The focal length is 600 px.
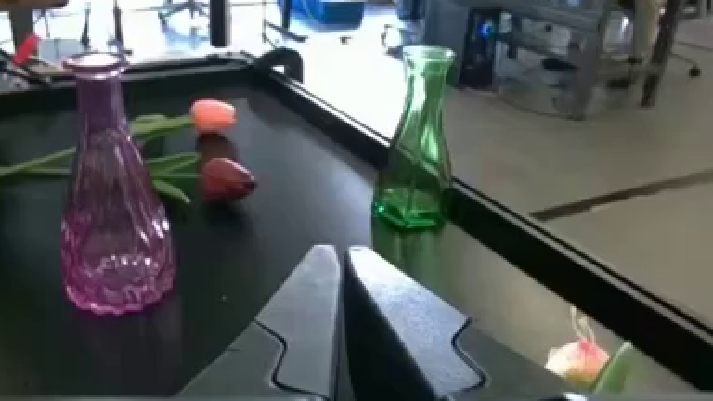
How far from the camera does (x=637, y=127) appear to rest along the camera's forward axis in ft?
10.40

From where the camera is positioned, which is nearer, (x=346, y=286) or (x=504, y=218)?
(x=346, y=286)

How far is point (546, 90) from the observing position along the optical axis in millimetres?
3525

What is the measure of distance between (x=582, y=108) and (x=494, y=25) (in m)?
0.71

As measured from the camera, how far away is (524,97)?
3428 millimetres

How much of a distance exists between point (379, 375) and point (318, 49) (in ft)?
14.08

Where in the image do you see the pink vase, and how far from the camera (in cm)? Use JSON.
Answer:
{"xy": [116, 190], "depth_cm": 31.7}

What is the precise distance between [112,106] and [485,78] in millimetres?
3520

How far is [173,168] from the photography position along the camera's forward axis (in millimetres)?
514

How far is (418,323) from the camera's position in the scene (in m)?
0.07

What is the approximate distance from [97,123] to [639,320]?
322mm

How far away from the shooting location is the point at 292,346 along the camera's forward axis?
0.221 feet

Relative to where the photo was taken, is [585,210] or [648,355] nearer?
[648,355]

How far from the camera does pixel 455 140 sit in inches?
114.43

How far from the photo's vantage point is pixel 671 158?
2.84 meters

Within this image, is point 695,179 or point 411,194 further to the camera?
point 695,179

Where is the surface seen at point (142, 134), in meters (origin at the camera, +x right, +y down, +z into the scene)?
(-0.203, -0.062, 0.550)

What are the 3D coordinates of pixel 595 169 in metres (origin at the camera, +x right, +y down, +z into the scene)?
(1.007, -0.134, 2.674)
